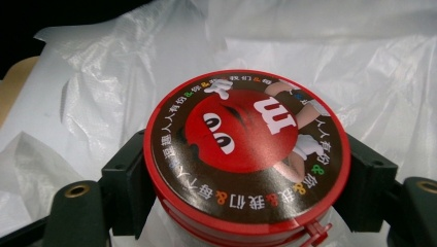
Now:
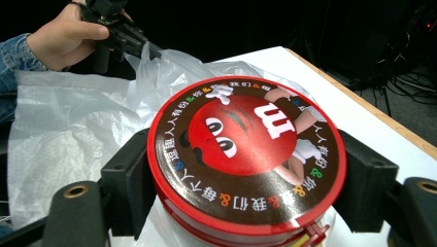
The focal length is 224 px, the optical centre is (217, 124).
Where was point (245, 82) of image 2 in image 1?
moved
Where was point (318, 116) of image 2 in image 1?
moved
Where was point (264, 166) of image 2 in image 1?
moved
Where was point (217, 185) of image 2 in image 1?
moved
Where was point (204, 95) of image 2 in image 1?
moved
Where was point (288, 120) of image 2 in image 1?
moved
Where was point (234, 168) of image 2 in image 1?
moved
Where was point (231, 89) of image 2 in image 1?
moved
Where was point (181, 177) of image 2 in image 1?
moved
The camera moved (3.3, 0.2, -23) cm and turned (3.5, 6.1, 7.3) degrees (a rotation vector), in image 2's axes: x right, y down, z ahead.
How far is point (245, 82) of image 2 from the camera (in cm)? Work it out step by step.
In image 1: it moved, so can't triangulate
Depth: about 9.8 cm
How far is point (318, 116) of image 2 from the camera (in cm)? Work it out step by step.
In image 1: it moved, so can't triangulate
Depth: about 8.5 cm
